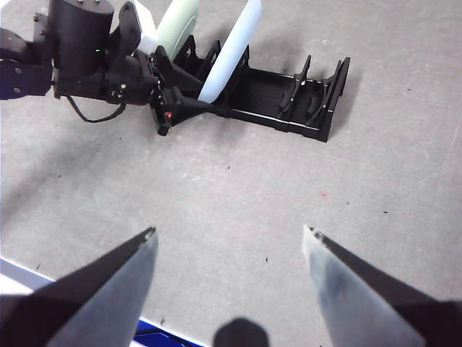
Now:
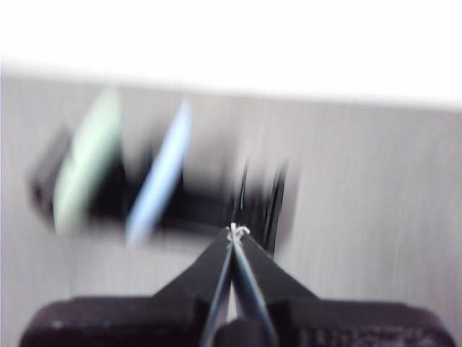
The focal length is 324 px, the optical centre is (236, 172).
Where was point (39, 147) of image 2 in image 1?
hidden
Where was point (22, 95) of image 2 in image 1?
out of view
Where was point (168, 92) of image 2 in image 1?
out of view
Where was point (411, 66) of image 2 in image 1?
out of view
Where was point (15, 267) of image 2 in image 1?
[97, 133]
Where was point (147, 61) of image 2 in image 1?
out of view
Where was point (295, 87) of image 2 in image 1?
out of view
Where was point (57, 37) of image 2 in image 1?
out of view
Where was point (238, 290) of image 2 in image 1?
on the gripper
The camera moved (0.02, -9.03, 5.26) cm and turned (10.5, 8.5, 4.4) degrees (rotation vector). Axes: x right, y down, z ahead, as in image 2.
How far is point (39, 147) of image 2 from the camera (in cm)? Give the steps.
Same point in image 1: hidden, so can't triangulate
Estimated depth ~ 67.4 cm
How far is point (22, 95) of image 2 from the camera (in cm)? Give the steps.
Same point in image 1: out of view, so can't triangulate
Estimated depth ~ 76.7 cm
